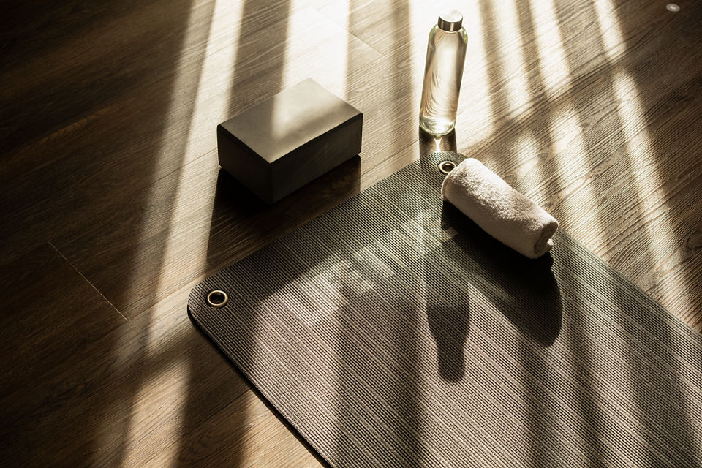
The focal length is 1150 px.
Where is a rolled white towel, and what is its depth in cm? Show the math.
Position in the image: (499, 209)
Edge pixels: (450, 172), (552, 246)
Apparent size = √((552 − 450)² + (246 − 172)²) = 126 px
Real size ≈ 21.0 cm
Distance from the camera = focal length × real size / apparent size = 1150 × 21.0 / 126 = 191.7 cm
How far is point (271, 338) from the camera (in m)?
1.81
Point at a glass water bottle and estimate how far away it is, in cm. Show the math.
Position in the image: (442, 73)
Edge pixels: (433, 134), (451, 10)
Apparent size = √((451 − 433)² + (134 − 10)²) = 125 px
Real size ≈ 22.6 cm
Distance from the camera = focal length × real size / apparent size = 1150 × 22.6 / 125 = 207.9 cm
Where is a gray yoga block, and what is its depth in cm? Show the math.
Position in the image: (289, 140)
Edge pixels: (221, 166), (362, 113)
Apparent size = √((362 − 221)² + (166 − 113)²) = 151 px
Real size ≈ 26.1 cm
Distance from the camera = focal length × real size / apparent size = 1150 × 26.1 / 151 = 198.8 cm
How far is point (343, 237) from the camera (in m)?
1.97
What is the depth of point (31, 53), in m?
2.31
